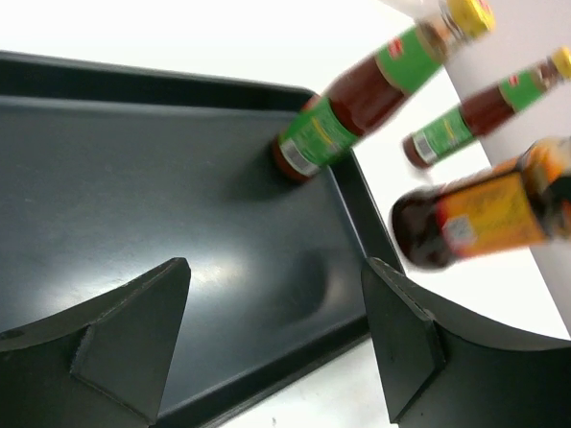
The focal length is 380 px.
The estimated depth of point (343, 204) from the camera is 38 centimeters.
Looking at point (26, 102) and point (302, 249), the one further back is point (302, 249).
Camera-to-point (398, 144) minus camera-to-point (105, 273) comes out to 27 centimeters.
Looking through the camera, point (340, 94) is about 27 centimeters away.
